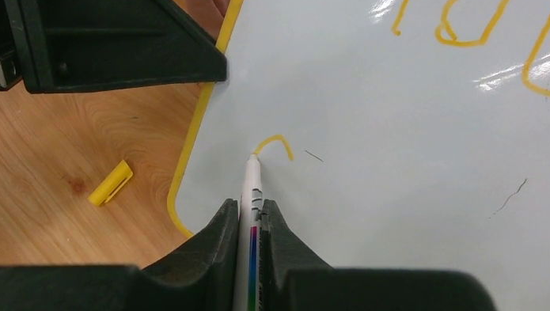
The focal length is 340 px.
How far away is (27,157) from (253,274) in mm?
269

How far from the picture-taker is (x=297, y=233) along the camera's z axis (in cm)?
20.7

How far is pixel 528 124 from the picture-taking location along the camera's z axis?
0.471ft

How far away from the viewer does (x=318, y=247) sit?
0.675ft

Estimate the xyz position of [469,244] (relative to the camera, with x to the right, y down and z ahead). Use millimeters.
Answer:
(98, 45, 172)

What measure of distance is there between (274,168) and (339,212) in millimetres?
44

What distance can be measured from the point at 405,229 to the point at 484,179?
0.05 metres

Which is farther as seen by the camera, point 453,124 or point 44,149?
point 44,149

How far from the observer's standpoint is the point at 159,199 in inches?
11.02

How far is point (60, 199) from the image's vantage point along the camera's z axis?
27.1cm

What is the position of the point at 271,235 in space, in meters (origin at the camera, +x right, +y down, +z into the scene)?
(-0.001, 0.024, 0.100)

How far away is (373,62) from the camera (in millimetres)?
154

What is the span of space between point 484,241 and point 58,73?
20.8 centimetres

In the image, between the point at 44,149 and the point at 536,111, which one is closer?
the point at 536,111

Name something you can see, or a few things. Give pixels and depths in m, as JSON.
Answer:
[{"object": "short curved stroke", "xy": [287, 148], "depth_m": 0.186}, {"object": "white marker", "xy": [252, 182], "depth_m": 0.166}]

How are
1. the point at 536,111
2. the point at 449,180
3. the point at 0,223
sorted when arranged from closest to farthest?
the point at 536,111, the point at 449,180, the point at 0,223

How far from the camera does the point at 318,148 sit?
180mm

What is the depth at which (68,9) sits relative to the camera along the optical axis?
0.435 feet
